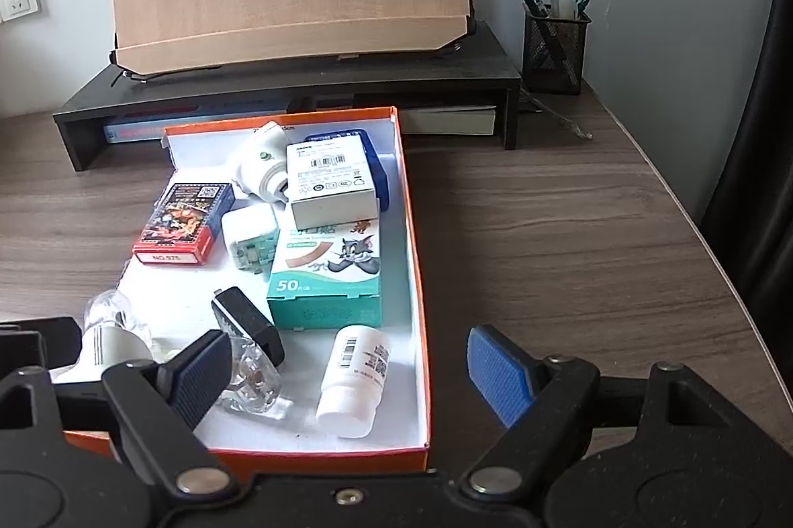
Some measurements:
### In the real world, how wide is the white pill bottle in mm? Leave out the unit.
32

### Depth estimate for the white pill bottle, please. Answer in mm. Leave out the unit.
247

